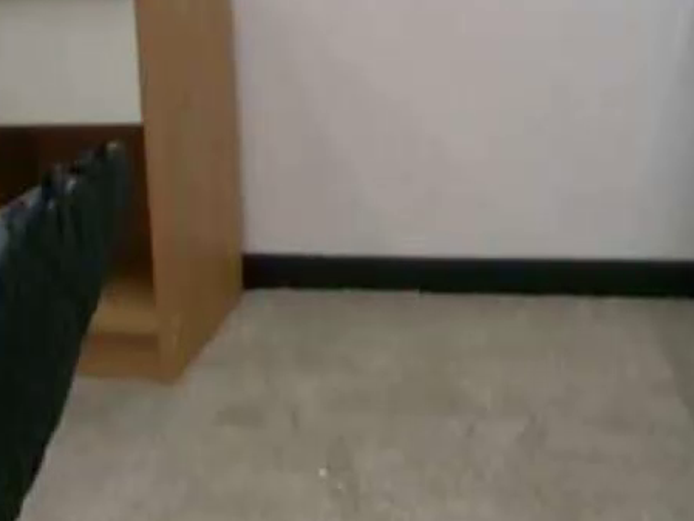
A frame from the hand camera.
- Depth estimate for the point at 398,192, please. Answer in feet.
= 4.2
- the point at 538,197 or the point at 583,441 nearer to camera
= point at 583,441
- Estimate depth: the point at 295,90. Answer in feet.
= 4.2
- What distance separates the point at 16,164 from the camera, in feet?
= 4.3
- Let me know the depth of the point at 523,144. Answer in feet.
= 4.0
